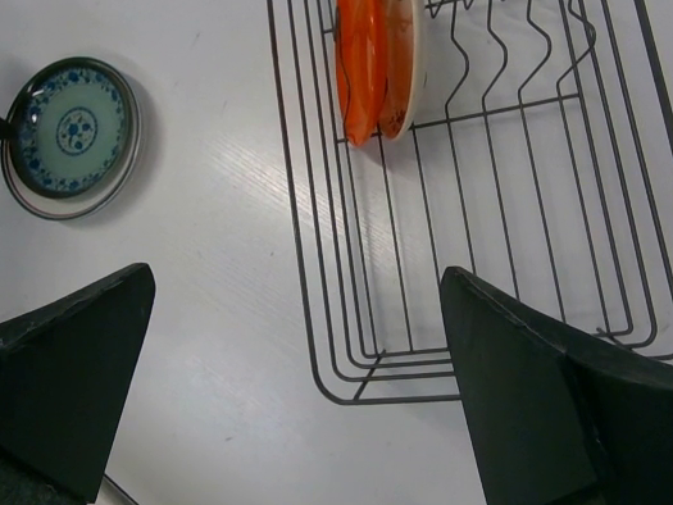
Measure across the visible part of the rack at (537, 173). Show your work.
Physical size ≈ 33.0 cm
Edges: (286, 163), (672, 116)
Apparent size = √((672 − 286)² + (163 − 116)²) = 389 px
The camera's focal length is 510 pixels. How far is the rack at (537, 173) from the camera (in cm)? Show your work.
Depth = focal length × physical size / apparent size = 510 × 33.0 / 389 = 43.3 cm
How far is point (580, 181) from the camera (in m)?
0.415
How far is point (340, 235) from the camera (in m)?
0.466
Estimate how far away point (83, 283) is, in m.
0.535
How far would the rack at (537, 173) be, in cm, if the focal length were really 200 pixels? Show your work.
Depth = focal length × physical size / apparent size = 200 × 33.0 / 389 = 17.0 cm
